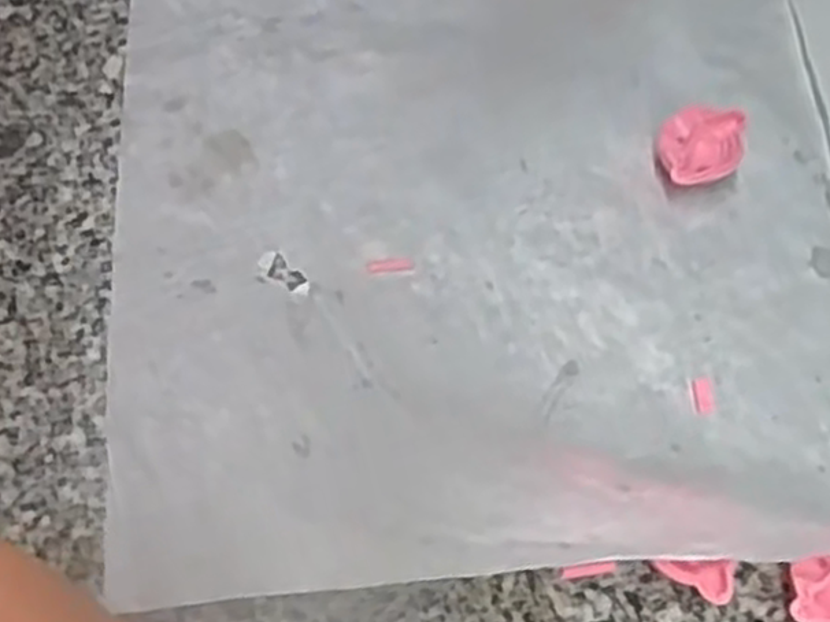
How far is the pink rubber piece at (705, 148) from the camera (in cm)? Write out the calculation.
Endpoints: (653, 148), (745, 148)
Real size ≈ 3.3 cm
Size in pixels = 745 - 653 = 92 px
Focal length ≈ 980 px
Distance from the camera = focal length · real size / size in pixels = 980 · 3.3 / 92 = 35.2 cm
